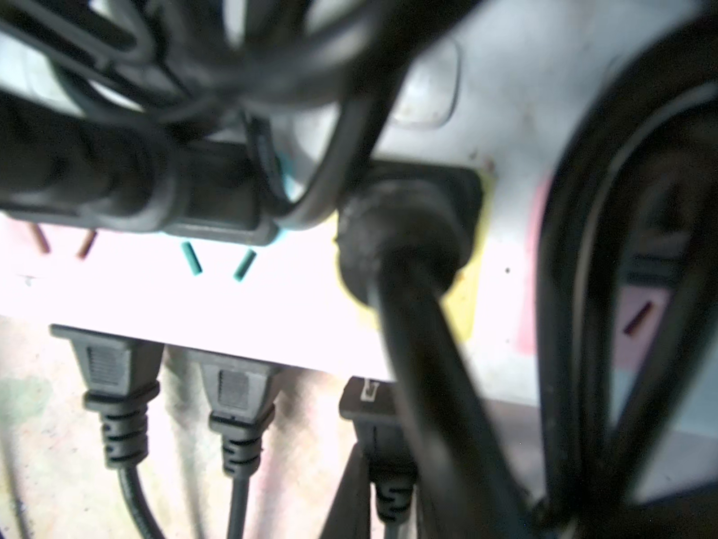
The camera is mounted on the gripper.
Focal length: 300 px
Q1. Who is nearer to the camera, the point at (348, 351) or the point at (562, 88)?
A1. the point at (562, 88)

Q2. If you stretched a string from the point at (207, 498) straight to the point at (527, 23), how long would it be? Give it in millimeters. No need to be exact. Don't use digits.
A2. one hundred sixty-eight millimetres

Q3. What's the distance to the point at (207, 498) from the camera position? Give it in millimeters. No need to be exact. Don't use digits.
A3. one hundred eighteen millimetres

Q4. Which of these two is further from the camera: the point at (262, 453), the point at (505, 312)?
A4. the point at (262, 453)

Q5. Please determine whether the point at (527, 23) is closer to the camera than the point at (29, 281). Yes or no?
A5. yes

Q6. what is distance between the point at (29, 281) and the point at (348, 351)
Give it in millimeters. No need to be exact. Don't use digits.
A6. one hundred millimetres

